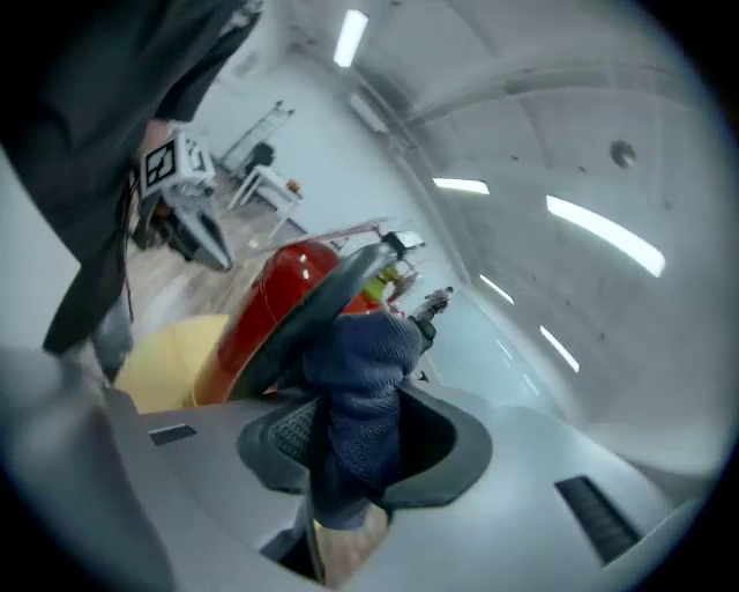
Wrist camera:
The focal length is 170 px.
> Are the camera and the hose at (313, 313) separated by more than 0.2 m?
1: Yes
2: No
2
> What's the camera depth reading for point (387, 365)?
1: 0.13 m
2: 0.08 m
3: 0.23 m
2
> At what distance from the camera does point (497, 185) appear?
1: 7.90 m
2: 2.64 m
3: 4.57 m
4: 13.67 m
2
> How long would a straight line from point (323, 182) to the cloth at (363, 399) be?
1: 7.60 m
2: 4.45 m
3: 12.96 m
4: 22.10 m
2
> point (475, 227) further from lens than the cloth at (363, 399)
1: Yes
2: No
1
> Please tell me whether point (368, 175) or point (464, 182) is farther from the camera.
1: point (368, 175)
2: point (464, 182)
1
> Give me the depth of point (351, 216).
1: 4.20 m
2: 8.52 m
1
